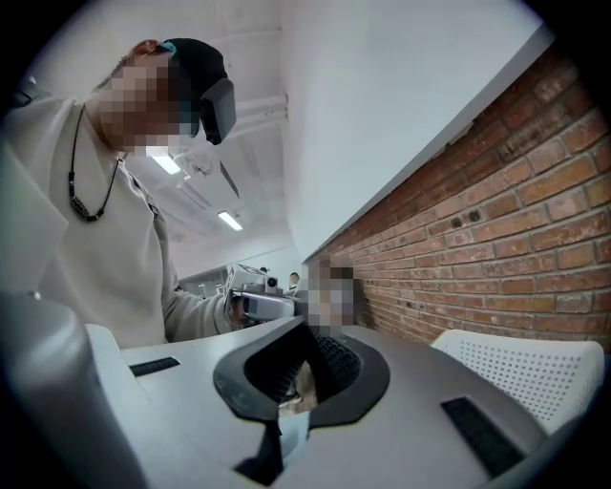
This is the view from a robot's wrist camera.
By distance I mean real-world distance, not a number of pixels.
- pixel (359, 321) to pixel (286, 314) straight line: 153 centimetres
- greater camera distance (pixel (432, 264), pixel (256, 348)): pixel (432, 264)
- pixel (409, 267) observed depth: 68 centimetres
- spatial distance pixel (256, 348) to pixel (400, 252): 86 centimetres
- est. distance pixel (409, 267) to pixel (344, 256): 75 centimetres
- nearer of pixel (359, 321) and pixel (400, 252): pixel (400, 252)
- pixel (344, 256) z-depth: 141 centimetres
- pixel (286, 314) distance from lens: 15 centimetres
